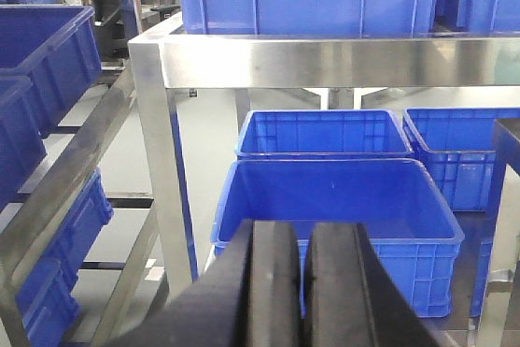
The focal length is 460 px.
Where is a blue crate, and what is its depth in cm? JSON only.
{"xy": [390, 195], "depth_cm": 104.7}
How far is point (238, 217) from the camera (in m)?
0.94
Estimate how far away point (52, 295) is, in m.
0.95
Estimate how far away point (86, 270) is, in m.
1.23
